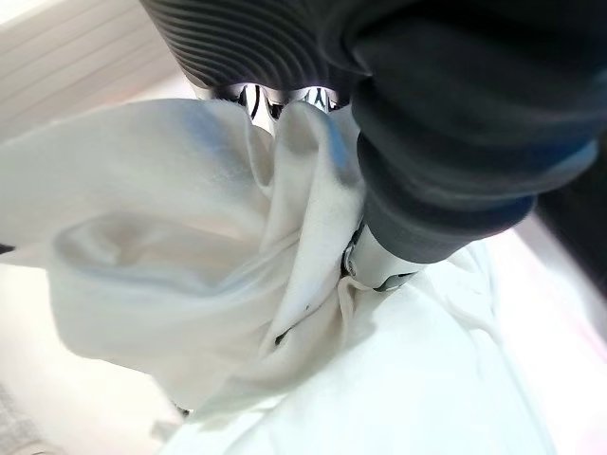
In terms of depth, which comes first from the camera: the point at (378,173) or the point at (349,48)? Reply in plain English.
Weighing the point at (378,173) against the point at (349,48) for camera distance, the nearer is the point at (349,48).
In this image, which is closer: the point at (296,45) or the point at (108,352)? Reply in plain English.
The point at (296,45) and the point at (108,352) differ in depth, and the closer of them is the point at (296,45).
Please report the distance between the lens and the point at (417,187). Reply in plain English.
The depth of the point at (417,187) is 79 mm.
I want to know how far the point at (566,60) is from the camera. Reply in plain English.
The distance from the camera to the point at (566,60) is 48 mm.
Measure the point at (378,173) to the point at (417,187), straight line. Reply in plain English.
The direct distance between the point at (378,173) and the point at (417,187) works out to 12 mm.
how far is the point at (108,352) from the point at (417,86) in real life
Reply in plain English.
distance from the point at (417,86) to the point at (108,352) is roughly 148 mm
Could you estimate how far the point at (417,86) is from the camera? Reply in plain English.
The point at (417,86) sits 61 mm from the camera.
